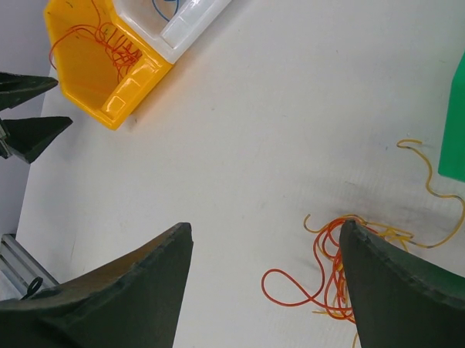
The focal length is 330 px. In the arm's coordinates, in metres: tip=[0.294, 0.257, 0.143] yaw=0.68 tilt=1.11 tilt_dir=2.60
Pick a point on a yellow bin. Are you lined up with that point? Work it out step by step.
Yellow bin: pixel (106, 88)
Where the gripper would land if lowered straight down: (363, 227)
Offset right in the image: about -0.313 m
Offset up in the image: about 0.176 m
Image right, in the arm's axes = (cos(yaw), sin(yaw)) = (cos(0.68), sin(0.68)) = (0.778, 0.629)
Image up, in the arm's axes = (-sin(yaw), cos(yaw)) = (-0.629, 0.778)
Move = offset right * image right + offset up * image up = -0.313 * (0.778, 0.629) + 0.176 * (-0.629, 0.778) = (-0.354, -0.060) m
Target = tip + move = (0.294, 0.257) + (-0.354, -0.060) = (-0.060, 0.197) m
Distance to move = sqrt((-0.354)^2 + (-0.060)^2) = 0.359 m
Lined up (within 0.02 m)? 0.359 >= 0.02, so no
